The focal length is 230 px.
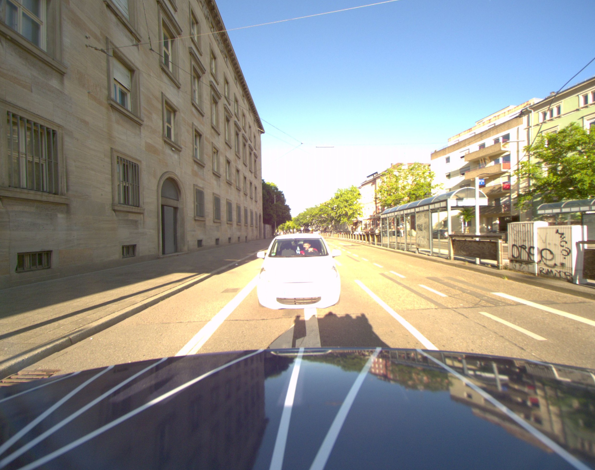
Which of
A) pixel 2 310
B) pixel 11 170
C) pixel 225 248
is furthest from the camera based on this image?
pixel 225 248

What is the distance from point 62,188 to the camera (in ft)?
23.4

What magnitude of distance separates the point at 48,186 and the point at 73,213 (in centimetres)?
99

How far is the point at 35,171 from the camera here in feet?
22.4

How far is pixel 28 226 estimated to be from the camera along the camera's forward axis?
6312 mm

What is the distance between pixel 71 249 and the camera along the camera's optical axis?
7446 millimetres

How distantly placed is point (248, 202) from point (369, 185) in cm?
4520

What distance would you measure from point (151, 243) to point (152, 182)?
3034 mm

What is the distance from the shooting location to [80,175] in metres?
7.80

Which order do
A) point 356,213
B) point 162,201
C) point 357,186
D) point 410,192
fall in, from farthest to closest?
point 357,186 → point 356,213 → point 410,192 → point 162,201

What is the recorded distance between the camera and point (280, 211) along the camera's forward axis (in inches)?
2156

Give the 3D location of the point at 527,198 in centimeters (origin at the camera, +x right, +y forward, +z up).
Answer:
(2362, 2280, 376)

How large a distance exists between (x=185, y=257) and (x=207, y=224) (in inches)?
185

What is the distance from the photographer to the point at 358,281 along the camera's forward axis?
284 inches

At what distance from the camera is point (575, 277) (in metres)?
5.06

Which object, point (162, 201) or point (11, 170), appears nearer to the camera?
point (11, 170)

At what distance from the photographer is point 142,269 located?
9.45 meters

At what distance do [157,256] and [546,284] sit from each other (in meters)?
14.7

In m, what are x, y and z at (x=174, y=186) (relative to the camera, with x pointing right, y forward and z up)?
(-7.30, 13.71, 2.91)

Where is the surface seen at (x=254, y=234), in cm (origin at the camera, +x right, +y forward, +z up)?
(-646, 3416, 11)

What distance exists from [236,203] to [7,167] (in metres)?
19.7

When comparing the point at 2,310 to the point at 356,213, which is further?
the point at 356,213

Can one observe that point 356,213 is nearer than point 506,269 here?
No
